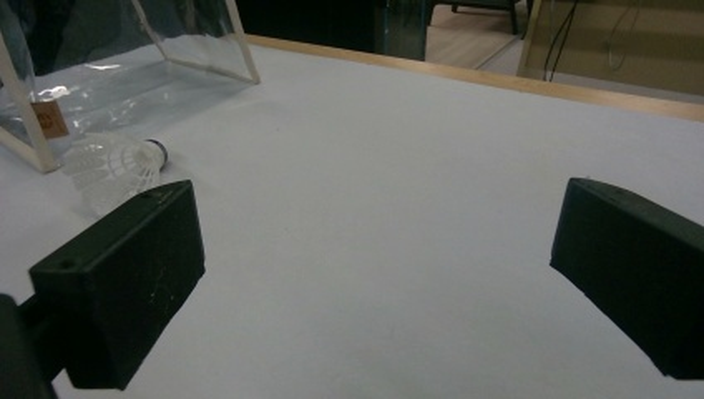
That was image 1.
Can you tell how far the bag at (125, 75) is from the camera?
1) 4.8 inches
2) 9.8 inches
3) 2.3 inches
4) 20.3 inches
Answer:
4
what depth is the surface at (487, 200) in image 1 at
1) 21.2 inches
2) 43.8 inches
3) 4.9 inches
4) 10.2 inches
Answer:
4
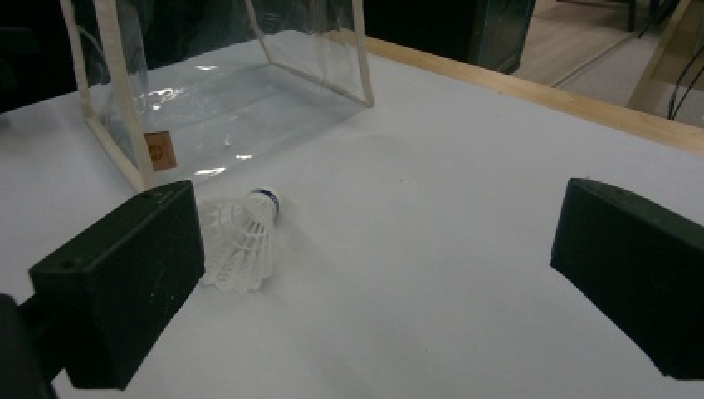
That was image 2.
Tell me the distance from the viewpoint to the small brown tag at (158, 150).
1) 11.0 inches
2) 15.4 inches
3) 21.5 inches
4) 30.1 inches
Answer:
1
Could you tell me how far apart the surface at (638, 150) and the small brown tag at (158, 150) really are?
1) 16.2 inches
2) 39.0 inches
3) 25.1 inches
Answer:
1
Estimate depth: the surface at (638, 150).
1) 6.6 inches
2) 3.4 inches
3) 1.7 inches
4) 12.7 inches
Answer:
4
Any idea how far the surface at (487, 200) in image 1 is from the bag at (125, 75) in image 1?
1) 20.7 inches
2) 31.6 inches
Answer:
1
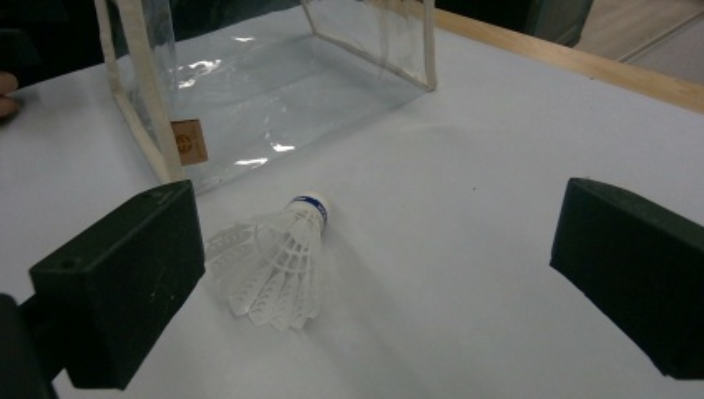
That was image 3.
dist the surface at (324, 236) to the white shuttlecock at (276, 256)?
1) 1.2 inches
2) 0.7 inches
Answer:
1
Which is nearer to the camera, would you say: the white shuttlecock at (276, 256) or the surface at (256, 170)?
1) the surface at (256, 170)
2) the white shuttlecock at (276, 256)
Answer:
2
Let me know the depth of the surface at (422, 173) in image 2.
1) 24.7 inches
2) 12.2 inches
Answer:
2
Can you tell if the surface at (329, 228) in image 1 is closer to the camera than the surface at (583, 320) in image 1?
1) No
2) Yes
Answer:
1
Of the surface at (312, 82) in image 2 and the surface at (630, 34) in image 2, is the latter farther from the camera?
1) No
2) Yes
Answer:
2
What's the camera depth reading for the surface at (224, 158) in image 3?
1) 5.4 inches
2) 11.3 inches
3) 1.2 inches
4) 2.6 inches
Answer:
2
